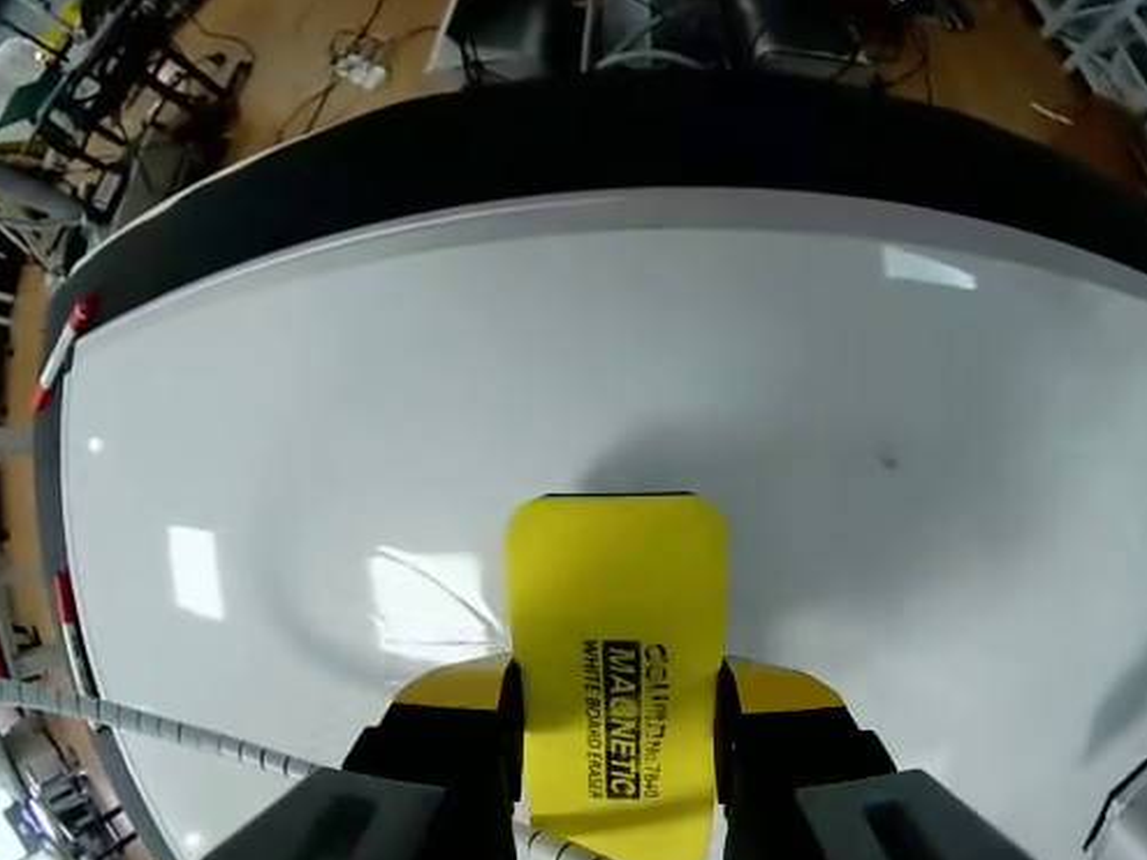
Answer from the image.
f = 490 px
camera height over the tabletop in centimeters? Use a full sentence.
The camera is 14.8 centimeters above the tabletop.
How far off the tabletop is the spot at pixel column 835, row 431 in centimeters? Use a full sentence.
Relative to the tabletop, the height of the spot at pixel column 835, row 431 is 0.0 centimeters.
